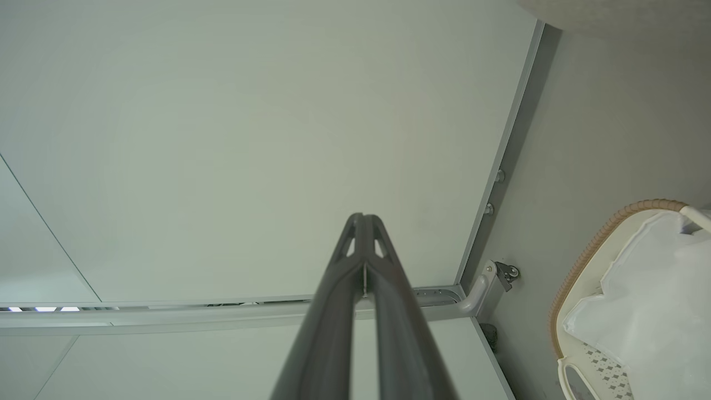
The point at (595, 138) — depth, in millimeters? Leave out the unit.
498

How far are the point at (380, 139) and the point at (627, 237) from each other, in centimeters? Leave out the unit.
46.4

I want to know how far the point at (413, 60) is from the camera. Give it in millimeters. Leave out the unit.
557

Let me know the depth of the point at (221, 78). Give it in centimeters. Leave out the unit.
54.5

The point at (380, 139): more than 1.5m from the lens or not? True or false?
False.

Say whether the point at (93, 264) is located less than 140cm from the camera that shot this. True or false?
True.

